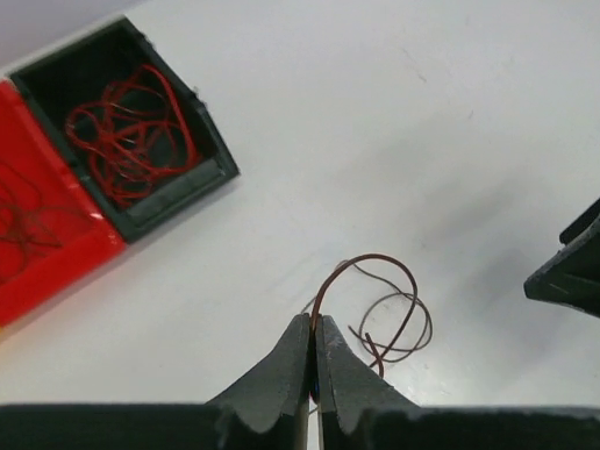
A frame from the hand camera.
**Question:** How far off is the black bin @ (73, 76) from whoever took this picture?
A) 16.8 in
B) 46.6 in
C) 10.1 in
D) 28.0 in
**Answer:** A

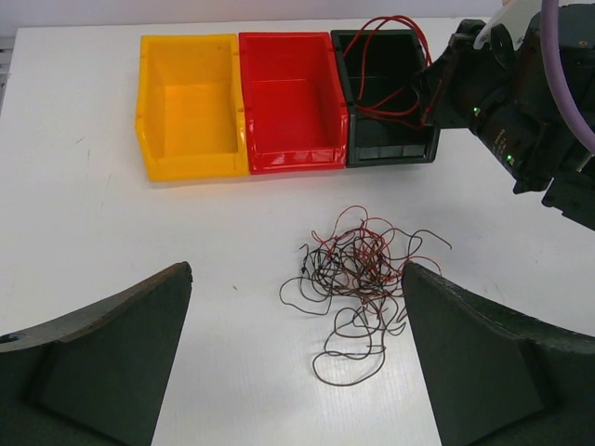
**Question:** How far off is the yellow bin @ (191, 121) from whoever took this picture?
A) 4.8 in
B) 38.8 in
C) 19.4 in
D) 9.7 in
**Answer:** C

